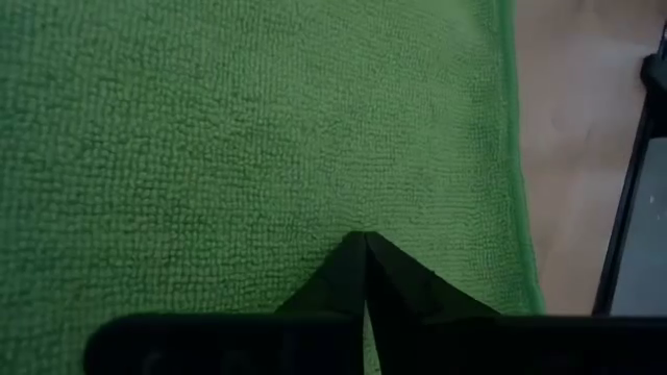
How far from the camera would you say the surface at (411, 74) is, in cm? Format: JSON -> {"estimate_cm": 12.3}
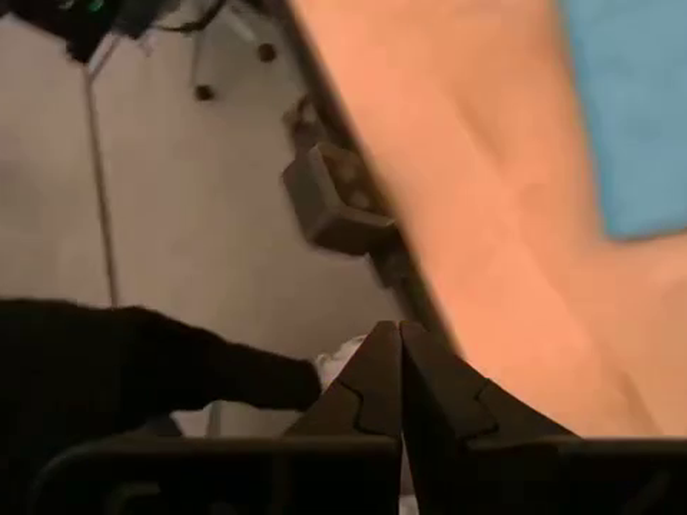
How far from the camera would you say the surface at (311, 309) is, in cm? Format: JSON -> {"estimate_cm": 123.6}
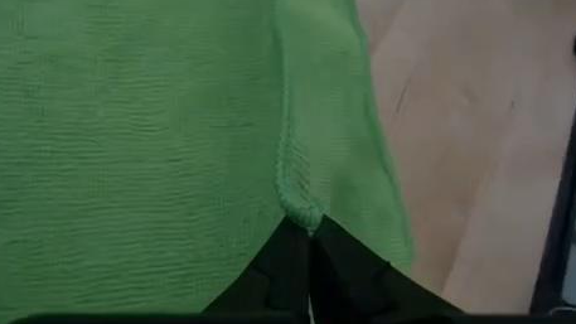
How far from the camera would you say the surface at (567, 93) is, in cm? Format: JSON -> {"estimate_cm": 29.5}
